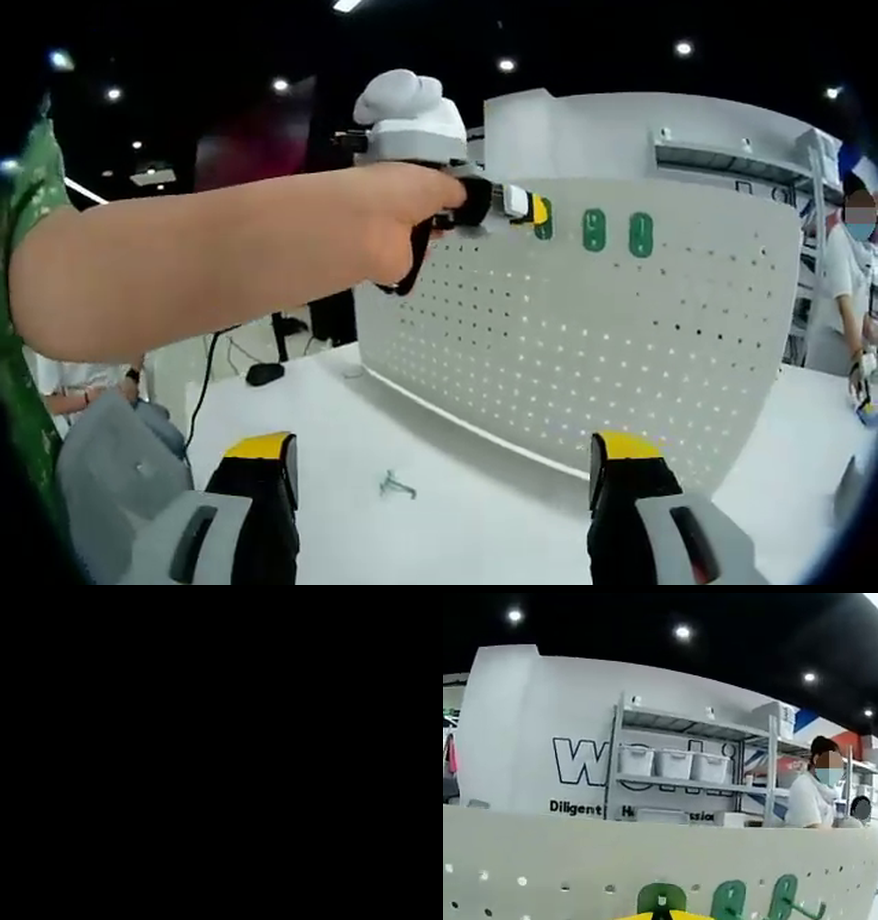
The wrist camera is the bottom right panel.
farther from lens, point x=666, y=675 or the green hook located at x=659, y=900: Point x=666, y=675
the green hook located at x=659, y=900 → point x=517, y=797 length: 8.3 feet
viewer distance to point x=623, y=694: 6.6 feet
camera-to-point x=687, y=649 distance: 8.9 feet
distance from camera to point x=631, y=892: 0.4 feet
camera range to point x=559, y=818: 0.4 feet
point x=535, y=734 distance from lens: 7.6 feet
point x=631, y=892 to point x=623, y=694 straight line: 6.6 feet
